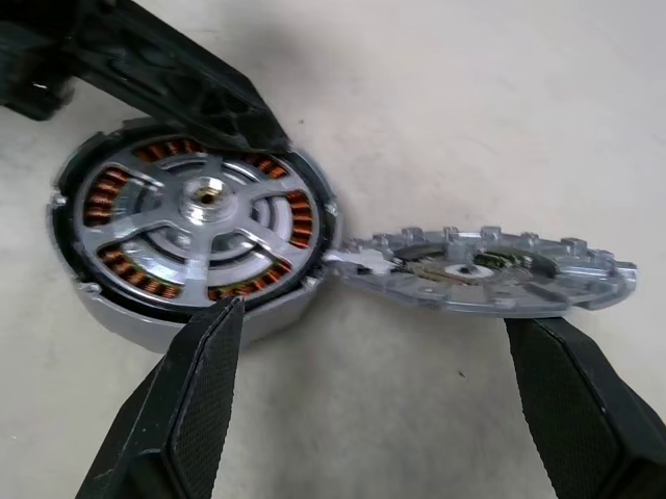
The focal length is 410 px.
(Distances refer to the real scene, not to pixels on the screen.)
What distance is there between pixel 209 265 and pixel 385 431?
3.22 inches

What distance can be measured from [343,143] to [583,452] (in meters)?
0.164

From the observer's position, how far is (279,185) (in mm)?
146

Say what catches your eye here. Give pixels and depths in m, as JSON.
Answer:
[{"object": "motor housing", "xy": [194, 235], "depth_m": 0.130}, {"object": "lid", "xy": [489, 272], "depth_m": 0.114}]

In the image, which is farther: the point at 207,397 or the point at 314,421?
the point at 314,421

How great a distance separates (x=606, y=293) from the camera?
0.346ft

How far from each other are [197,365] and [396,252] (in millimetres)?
78

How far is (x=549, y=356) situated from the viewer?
0.080m

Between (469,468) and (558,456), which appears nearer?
(558,456)

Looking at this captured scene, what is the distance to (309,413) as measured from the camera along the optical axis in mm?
140

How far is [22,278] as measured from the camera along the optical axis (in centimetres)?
14.7

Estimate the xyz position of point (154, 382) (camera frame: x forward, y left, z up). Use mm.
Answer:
(70, 30, -23)

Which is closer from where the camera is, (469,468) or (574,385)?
(574,385)

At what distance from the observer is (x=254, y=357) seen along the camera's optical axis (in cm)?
14.7

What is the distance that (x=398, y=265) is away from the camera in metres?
0.125

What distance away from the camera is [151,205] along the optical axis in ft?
0.441

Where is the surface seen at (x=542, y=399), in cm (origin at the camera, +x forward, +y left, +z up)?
(8.2, -4.3, -3.0)

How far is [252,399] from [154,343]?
3.7cm
